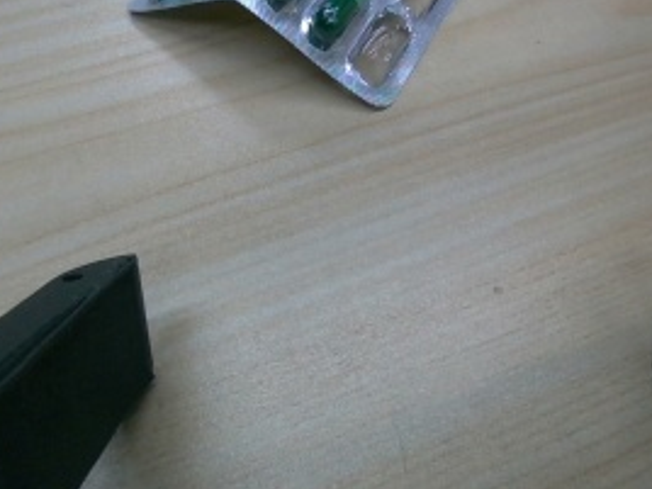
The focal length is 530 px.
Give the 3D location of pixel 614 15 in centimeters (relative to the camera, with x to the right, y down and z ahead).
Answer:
(7.7, -6.1, 13.4)

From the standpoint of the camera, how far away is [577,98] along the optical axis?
0.123 m

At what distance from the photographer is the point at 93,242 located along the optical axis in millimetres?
112

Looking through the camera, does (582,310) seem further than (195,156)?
No

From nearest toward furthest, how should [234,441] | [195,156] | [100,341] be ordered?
[100,341]
[234,441]
[195,156]

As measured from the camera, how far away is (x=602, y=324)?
0.099 meters

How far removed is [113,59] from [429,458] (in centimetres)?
11.8

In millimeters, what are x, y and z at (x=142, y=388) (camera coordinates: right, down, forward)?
(-32, 25, 94)

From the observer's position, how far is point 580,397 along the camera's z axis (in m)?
0.093

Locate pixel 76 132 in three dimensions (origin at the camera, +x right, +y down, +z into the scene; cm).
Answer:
(-5.7, -2.6, 12.5)

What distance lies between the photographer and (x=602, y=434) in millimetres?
90

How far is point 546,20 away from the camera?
0.134 m

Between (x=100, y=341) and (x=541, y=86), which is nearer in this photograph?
(x=100, y=341)

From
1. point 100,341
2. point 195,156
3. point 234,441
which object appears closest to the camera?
point 100,341

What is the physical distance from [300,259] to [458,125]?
0.160 feet

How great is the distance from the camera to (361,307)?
0.103 meters

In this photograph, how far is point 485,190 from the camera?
0.369 ft

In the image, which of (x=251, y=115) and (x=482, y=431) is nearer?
(x=482, y=431)

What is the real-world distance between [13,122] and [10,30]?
0.103 feet

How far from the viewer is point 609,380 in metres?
0.094

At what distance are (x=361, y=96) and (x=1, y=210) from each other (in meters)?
0.083

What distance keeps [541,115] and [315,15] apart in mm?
57

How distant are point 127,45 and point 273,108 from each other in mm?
44
